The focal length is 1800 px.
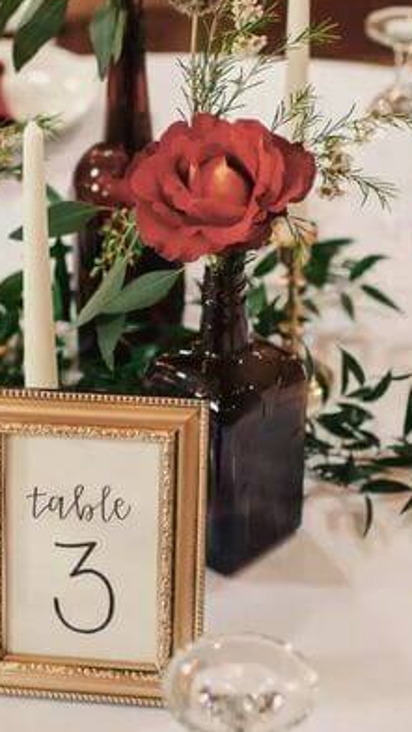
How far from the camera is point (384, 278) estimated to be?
1709 mm

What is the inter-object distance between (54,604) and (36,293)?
8.1 inches

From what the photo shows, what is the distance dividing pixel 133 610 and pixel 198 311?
494mm

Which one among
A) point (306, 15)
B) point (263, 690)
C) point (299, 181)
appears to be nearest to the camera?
point (263, 690)

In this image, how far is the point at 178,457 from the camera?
44.8 inches

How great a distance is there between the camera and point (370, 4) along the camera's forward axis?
4349 millimetres

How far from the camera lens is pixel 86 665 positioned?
1195mm

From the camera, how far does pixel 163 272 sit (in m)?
1.19

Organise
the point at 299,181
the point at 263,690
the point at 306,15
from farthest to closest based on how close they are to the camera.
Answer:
the point at 306,15
the point at 299,181
the point at 263,690

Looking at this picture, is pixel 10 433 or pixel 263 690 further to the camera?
pixel 10 433

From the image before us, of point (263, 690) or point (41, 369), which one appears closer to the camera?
point (263, 690)

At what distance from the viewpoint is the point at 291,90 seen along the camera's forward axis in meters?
1.33

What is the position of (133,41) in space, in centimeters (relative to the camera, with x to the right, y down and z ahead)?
(-6, -26, 144)

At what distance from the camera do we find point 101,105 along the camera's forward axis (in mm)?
2011

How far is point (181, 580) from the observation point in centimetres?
116

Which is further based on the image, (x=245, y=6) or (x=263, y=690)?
(x=245, y=6)

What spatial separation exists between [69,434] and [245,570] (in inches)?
9.2

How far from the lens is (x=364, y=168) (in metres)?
1.89

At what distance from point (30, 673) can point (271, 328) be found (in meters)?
0.43

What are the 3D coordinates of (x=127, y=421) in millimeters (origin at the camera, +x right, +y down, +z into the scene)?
(-49, 35, 1133)

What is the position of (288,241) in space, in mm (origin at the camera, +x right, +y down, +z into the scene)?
(68, -104, 1491)

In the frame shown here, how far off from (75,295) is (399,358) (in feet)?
0.95

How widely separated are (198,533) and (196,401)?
0.09m
